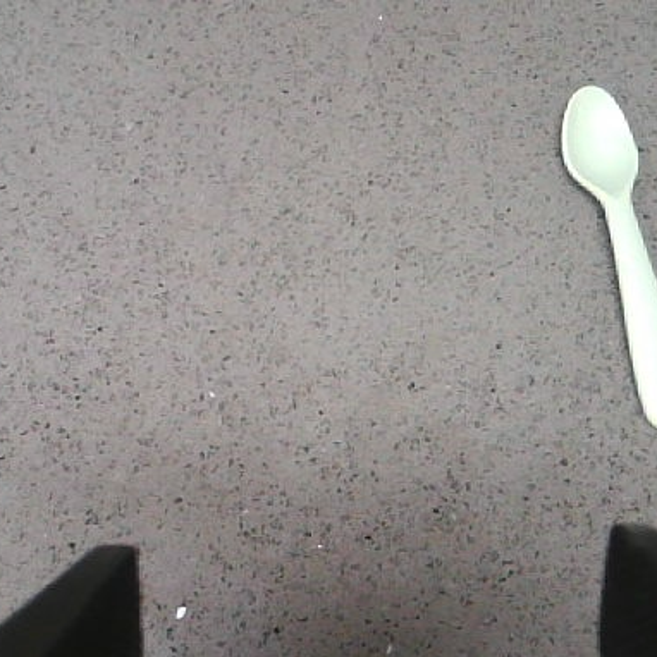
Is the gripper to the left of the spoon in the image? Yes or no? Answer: yes
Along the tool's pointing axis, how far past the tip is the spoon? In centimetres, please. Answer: 28.3 cm
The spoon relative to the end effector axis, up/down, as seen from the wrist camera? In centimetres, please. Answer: up 2.8 cm
